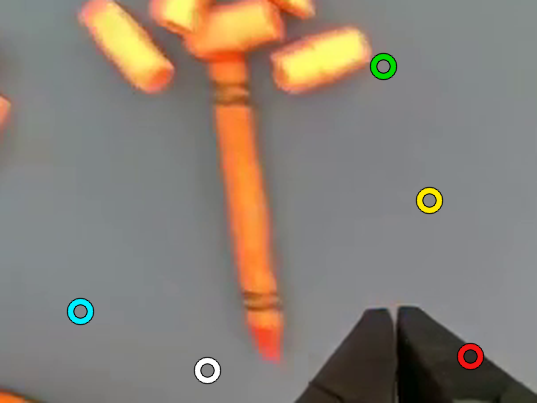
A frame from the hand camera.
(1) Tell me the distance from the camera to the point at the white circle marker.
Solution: 18.2 centimetres
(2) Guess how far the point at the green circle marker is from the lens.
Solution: 15.9 centimetres
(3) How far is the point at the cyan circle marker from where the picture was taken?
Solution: 18.0 centimetres
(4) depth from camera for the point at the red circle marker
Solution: 7.9 centimetres
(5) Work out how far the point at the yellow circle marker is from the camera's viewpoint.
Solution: 16.7 centimetres
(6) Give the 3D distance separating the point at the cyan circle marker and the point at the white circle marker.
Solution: 4.2 centimetres
